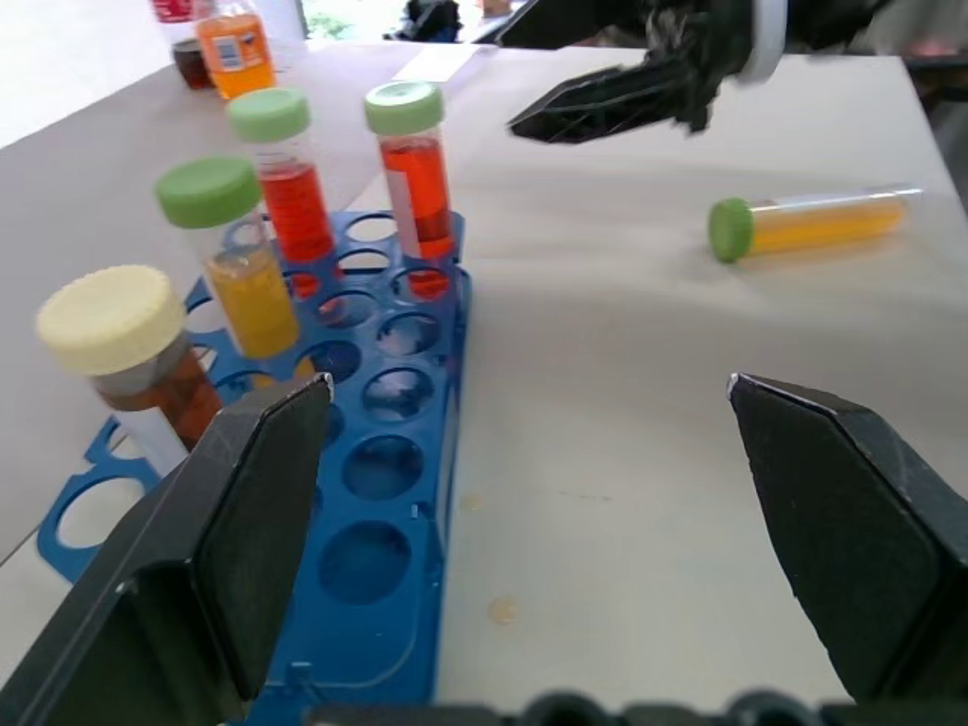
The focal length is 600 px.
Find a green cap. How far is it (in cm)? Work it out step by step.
Location: (206, 192)
Edges: (161, 207), (256, 178)
Apparent size = √((256 − 161)² + (207 − 178)²) = 99 px
True size ≈ 3.5 cm
Distance = focal length × true size / apparent size = 600 × 3.5 / 99 = 21.2 cm
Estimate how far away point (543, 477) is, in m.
0.255
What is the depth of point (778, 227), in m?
0.338
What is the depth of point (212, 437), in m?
0.072
